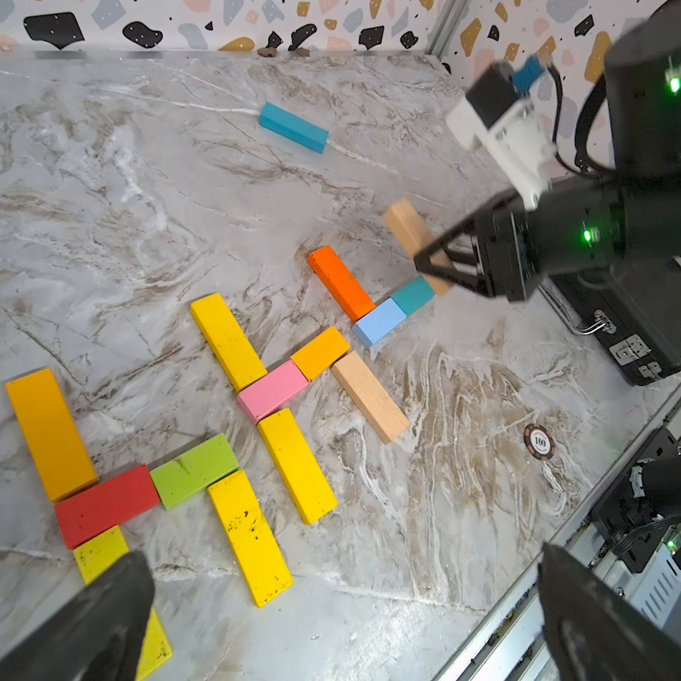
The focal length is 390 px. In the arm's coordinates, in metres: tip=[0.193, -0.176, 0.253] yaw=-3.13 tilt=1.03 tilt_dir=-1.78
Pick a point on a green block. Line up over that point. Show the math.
Green block: pixel (208, 462)
Going straight down, the gripper lands at: (232, 582)
Gap right in the picture ≈ -0.030 m
Gap up in the picture ≈ 0.077 m
Picture right, in the arm's axes = (cos(yaw), sin(yaw)) = (cos(-3.13), sin(-3.13)) = (-1.000, -0.012)
Picture up, in the arm's axes = (-sin(yaw), cos(yaw)) = (0.012, -1.000)
Move = gap right * picture right + gap up * picture up = -0.030 * (-1.000, -0.012) + 0.077 * (0.012, -1.000) = (0.031, -0.077) m
Goal = tip + move = (0.193, -0.176) + (0.031, -0.077) = (0.224, -0.253) m
Distance to move = sqrt(0.031^2 + (-0.077)^2) = 0.083 m
Lined up already (within 0.02 m)? 0.083 >= 0.02, so no
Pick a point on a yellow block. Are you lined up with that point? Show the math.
Yellow block: pixel (251, 537)
Going straight down, the gripper lands at: (232, 582)
Gap right in the picture ≈ 0.009 m
Gap up in the picture ≈ 0.028 m
Picture right, in the arm's axes = (cos(yaw), sin(yaw)) = (cos(-3.13), sin(-3.13)) = (-1.000, -0.012)
Picture up, in the arm's axes = (-sin(yaw), cos(yaw)) = (0.012, -1.000)
Move = gap right * picture right + gap up * picture up = 0.009 * (-1.000, -0.012) + 0.028 * (0.012, -1.000) = (-0.009, -0.028) m
Goal = tip + move = (0.193, -0.176) + (-0.009, -0.028) = (0.184, -0.204) m
Distance to move = sqrt((-0.009)^2 + (-0.028)^2) = 0.029 m
Lined up (within 0.02 m)? 0.029 >= 0.02, so no
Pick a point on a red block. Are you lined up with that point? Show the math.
Red block: pixel (120, 498)
Going straight down, the gripper lands at: (232, 582)
Gap right in the picture ≈ -0.086 m
Gap up in the picture ≈ 0.048 m
Picture right, in the arm's axes = (cos(yaw), sin(yaw)) = (cos(-3.13), sin(-3.13)) = (-1.000, -0.012)
Picture up, in the arm's axes = (-sin(yaw), cos(yaw)) = (0.012, -1.000)
Move = gap right * picture right + gap up * picture up = -0.086 * (-1.000, -0.012) + 0.048 * (0.012, -1.000) = (0.087, -0.047) m
Goal = tip + move = (0.193, -0.176) + (0.087, -0.047) = (0.280, -0.223) m
Distance to move = sqrt(0.087^2 + (-0.047)^2) = 0.099 m
Lined up (within 0.02 m)? 0.099 >= 0.02, so no
